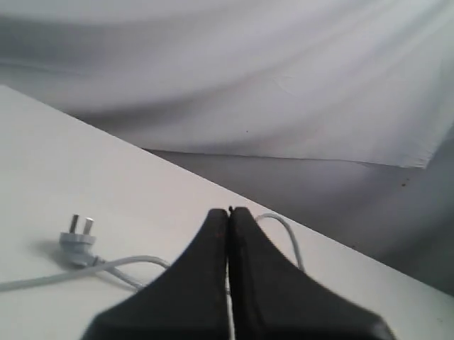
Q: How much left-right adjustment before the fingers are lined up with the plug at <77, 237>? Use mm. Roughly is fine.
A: left 156 mm
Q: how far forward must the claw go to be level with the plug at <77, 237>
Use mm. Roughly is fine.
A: about 212 mm
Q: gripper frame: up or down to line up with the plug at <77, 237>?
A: down
